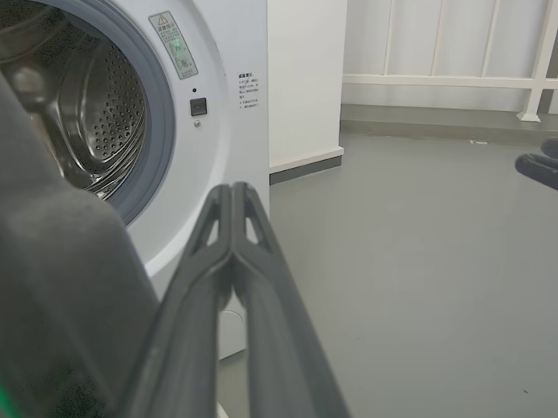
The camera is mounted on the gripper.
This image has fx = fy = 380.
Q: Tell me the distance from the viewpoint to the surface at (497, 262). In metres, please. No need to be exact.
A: 0.98 m
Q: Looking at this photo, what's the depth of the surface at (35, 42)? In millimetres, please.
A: 629 mm
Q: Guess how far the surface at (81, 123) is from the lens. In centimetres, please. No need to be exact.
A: 74 cm
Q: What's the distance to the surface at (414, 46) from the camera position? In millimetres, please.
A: 1657 mm
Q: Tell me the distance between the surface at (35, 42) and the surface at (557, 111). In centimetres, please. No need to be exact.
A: 185 cm
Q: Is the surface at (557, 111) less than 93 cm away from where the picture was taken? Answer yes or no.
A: no
